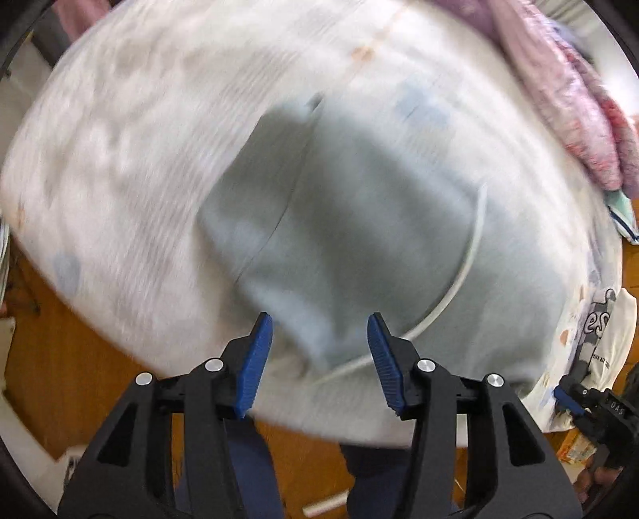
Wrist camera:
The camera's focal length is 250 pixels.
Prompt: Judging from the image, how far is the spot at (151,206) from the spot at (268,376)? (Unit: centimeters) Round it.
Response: 21 cm.

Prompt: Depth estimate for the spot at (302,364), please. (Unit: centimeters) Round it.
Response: 20 cm.

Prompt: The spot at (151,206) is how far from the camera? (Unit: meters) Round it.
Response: 0.21 m.

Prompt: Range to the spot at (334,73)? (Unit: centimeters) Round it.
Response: 25 cm.

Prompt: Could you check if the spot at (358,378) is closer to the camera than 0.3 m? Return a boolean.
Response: True

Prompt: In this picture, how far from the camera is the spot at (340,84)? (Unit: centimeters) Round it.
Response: 24 cm.

